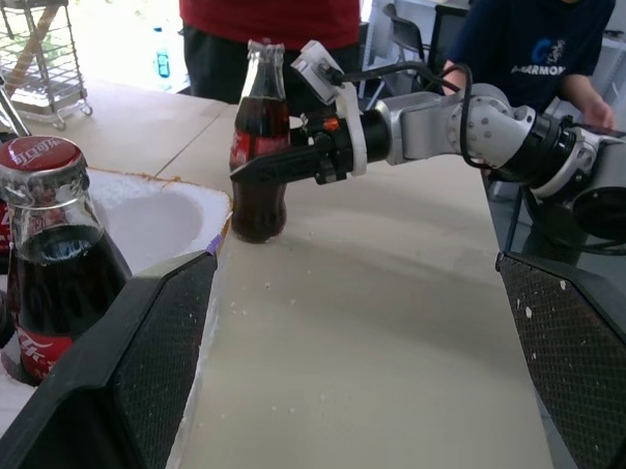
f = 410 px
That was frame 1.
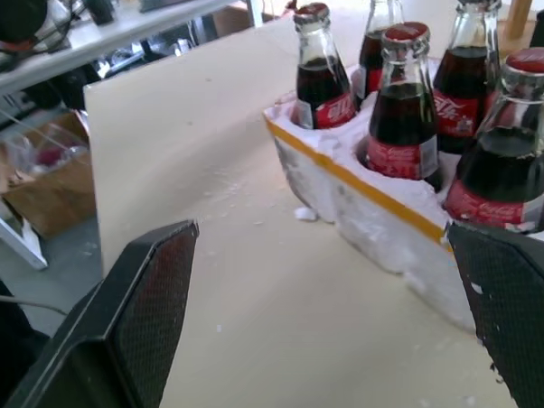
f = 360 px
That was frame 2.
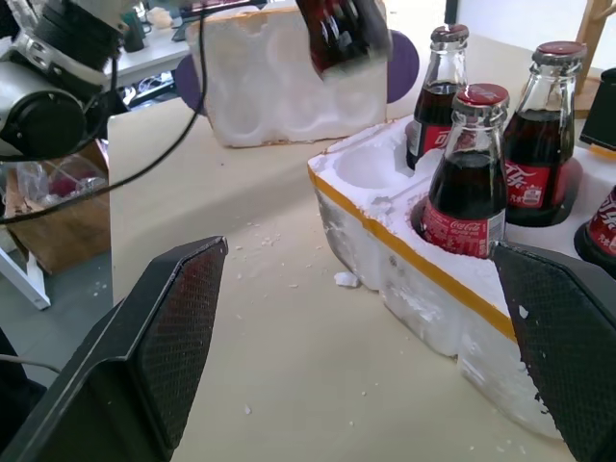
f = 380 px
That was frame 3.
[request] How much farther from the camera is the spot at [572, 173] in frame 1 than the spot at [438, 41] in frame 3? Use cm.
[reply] 5.4 cm.
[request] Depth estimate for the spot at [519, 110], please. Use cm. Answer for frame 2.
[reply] 17.2 cm.
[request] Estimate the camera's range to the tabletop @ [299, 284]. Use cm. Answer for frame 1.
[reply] 36.2 cm.
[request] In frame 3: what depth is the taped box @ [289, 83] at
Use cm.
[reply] 51.3 cm.
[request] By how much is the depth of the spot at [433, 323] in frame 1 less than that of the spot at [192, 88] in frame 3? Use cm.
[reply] 18.1 cm.
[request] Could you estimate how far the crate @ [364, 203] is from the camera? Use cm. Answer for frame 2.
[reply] 26.1 cm.
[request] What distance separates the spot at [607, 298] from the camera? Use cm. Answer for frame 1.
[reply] 6.9 cm.
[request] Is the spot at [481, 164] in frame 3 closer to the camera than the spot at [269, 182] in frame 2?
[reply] Yes.
